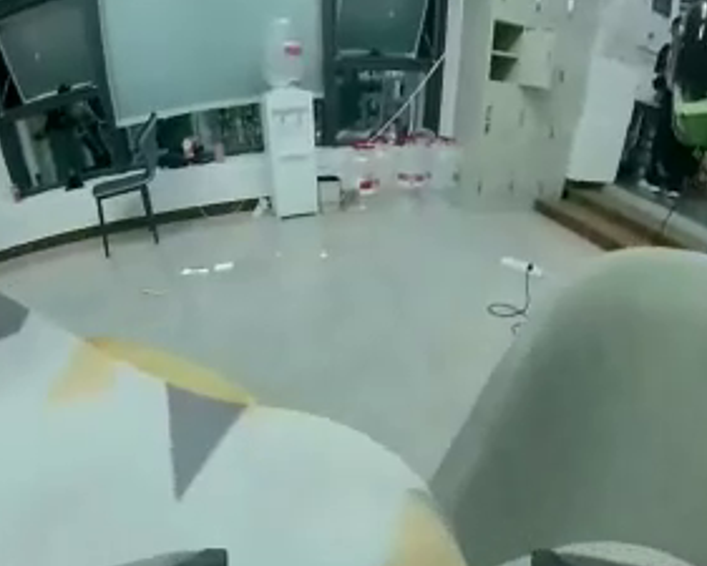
<question>Is it more than 10 ft from the camera to pixel <267, 285>?
Options: Yes | No</question>
<answer>No</answer>
<question>Is it more than 5 ft from the camera to pixel <461, 74>?
Options: No | Yes</question>
<answer>Yes</answer>
<question>Is it more than 0.6 ft from the camera to pixel <210, 539>?
Options: No | Yes</question>
<answer>No</answer>
<question>Is it more than 4 ft from the camera to pixel <504, 267>?
Options: Yes | No</question>
<answer>Yes</answer>
<question>Is it more than 7.8 ft from the camera to pixel <421, 31>?
Options: Yes | No</question>
<answer>Yes</answer>
<question>Is it more than 0.3 ft from the camera to pixel <615, 524>?
Options: Yes | No</question>
<answer>Yes</answer>
